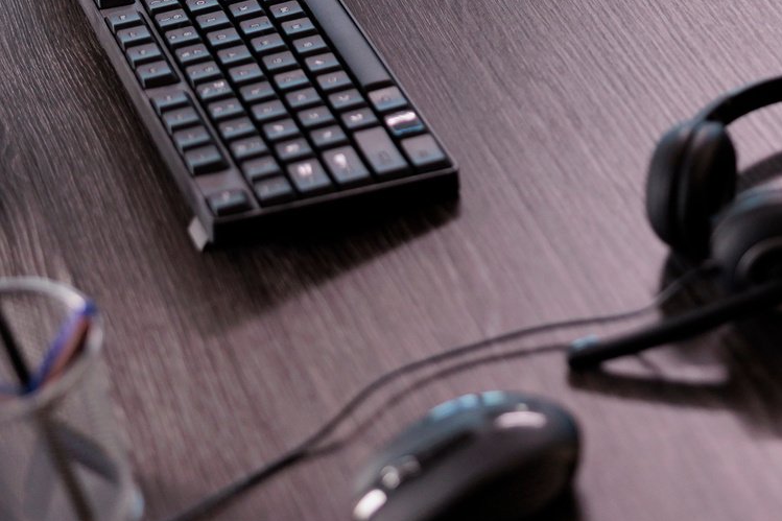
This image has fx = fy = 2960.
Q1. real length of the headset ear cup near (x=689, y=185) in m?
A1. 0.06 meters.

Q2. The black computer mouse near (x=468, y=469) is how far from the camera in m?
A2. 1.18 meters.

